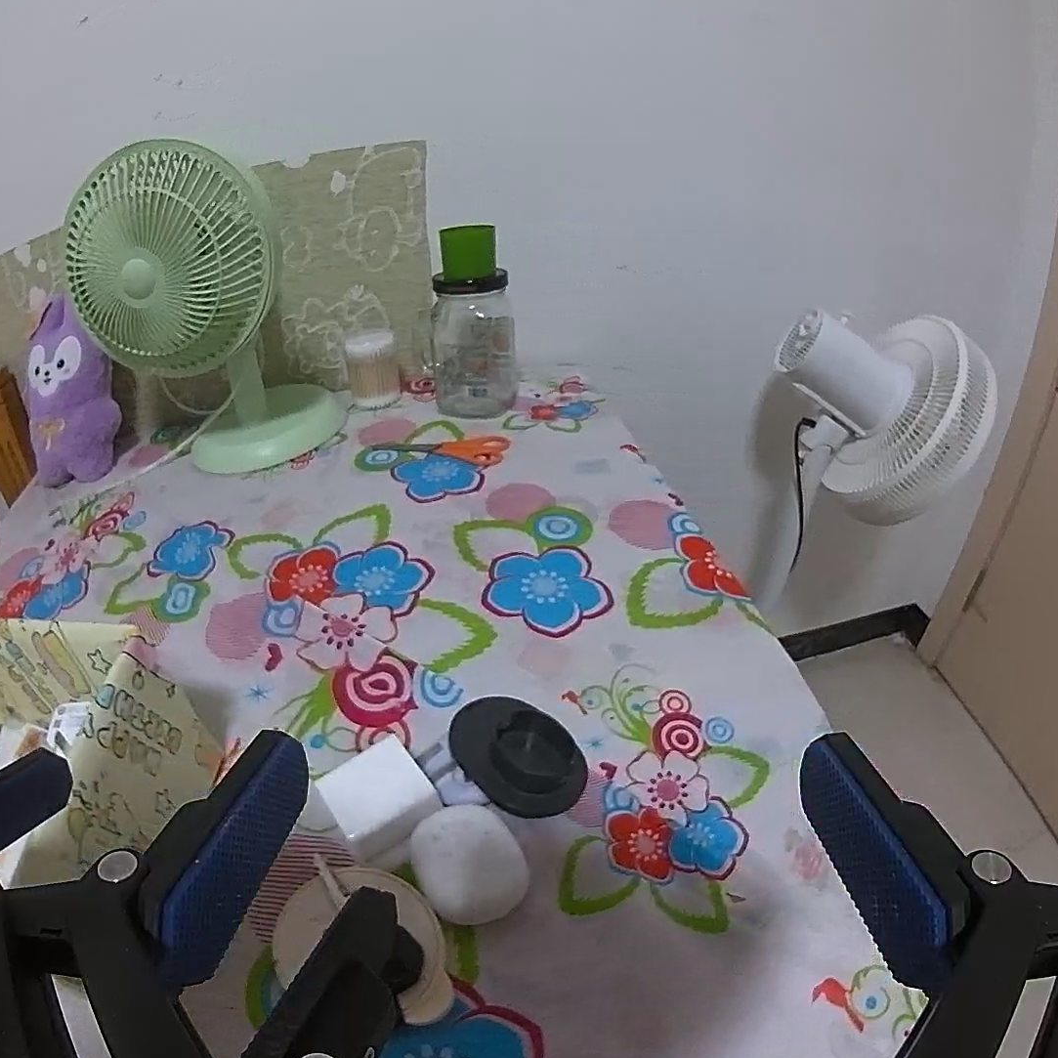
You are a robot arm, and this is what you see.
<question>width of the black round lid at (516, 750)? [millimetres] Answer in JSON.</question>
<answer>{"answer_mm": 47}</answer>
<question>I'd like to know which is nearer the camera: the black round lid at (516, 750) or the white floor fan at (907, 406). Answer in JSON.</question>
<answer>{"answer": "black round lid"}</answer>
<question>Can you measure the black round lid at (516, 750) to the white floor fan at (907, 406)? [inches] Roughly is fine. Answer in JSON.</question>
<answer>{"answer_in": 24}</answer>
